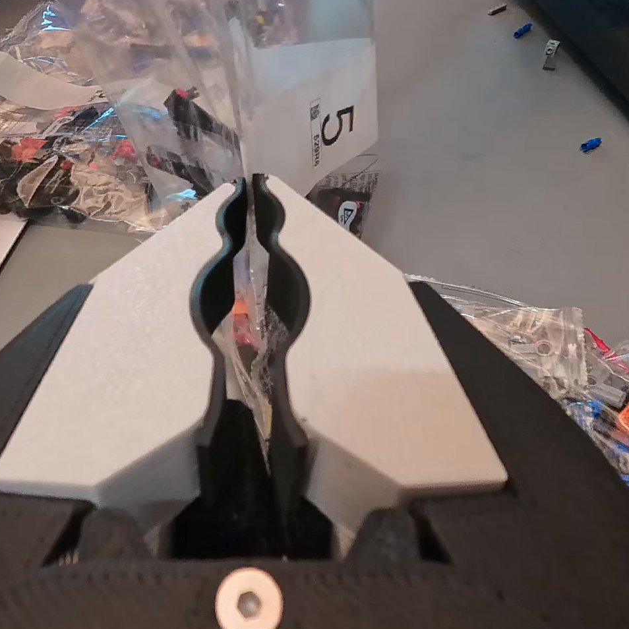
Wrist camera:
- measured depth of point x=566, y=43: 44.1 centimetres
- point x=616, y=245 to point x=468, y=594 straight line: 28.8 centimetres
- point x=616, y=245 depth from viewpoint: 29.8 centimetres
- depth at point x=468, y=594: 5.6 centimetres
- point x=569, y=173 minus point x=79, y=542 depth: 27.3 centimetres
